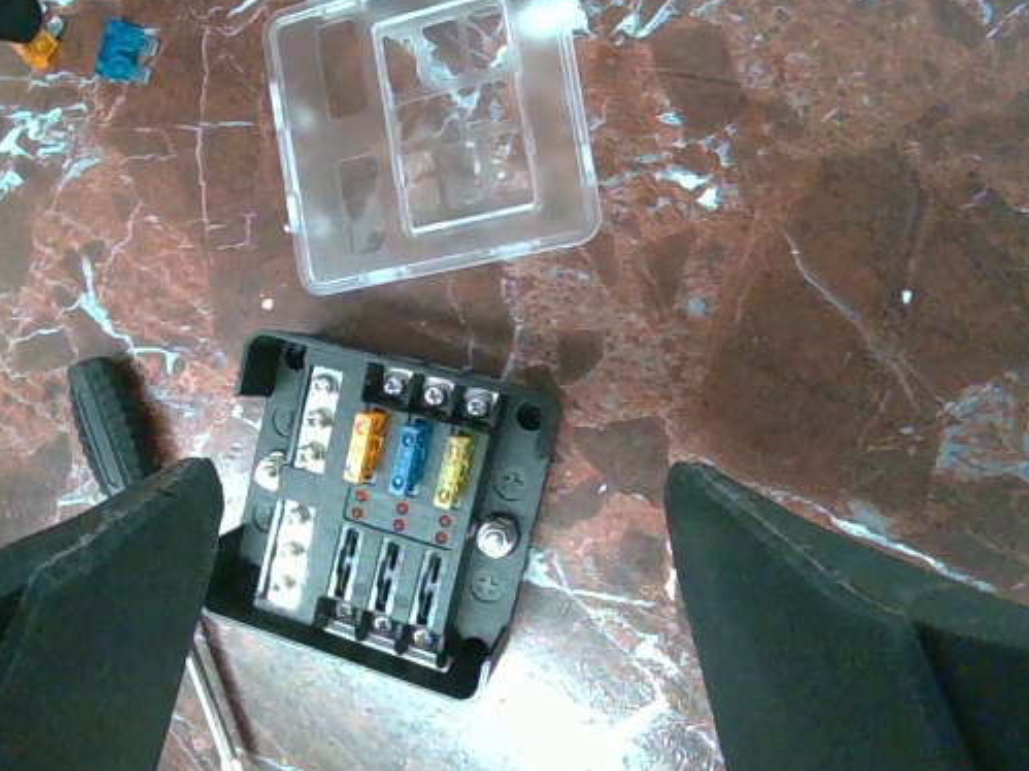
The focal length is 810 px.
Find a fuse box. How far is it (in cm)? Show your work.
Location: (374, 553)
Opposite edges: (250, 487), (526, 550)
Apparent size = sqrt((526 - 250)^2 + (550 - 487)^2) = 283 px
True size ≈ 8.5 cm
Depth = focal length * true size / apparent size = 810 * 8.5 / 283 = 24.3 cm
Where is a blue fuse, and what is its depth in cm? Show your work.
Location: (126, 48)
Opposite edges: (121, 79), (134, 25)
Apparent size = sqrt((134 - 121)^2 + (79 - 25)^2) = 56 px
True size ≈ 1.8 cm
Depth = focal length * true size / apparent size = 810 * 1.8 / 56 = 26.0 cm
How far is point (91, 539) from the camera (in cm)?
9.9
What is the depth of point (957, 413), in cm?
20.8
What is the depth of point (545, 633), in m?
0.237
